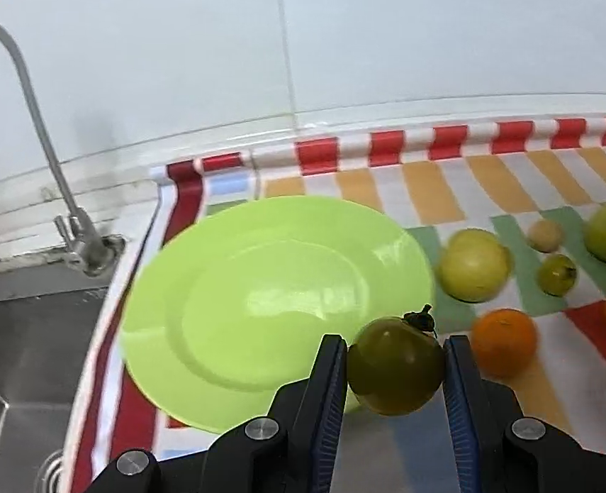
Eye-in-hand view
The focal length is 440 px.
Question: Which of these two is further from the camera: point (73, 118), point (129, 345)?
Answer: point (73, 118)

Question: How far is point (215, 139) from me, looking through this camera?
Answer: 17.6 inches

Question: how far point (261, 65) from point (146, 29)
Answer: 4.9 inches

